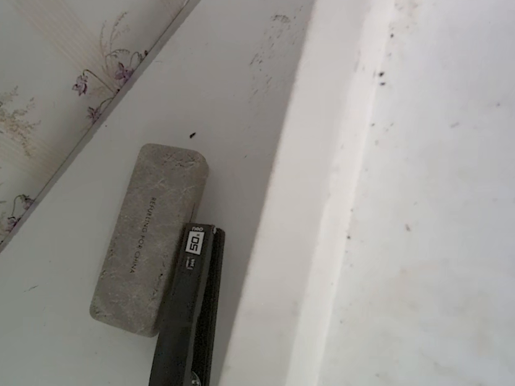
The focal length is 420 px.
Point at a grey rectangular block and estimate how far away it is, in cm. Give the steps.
Location: (168, 180)
Opposite edges: (119, 327), (178, 148)
Apparent size = sqrt((178 - 119)**2 + (327 - 148)**2) = 188 px
Physical size ~ 15.9 cm
Depth = focal length * physical size / apparent size = 420 * 15.9 / 188 = 35.5 cm
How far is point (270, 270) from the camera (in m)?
0.09
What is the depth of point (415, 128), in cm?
12.5
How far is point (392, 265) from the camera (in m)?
0.12
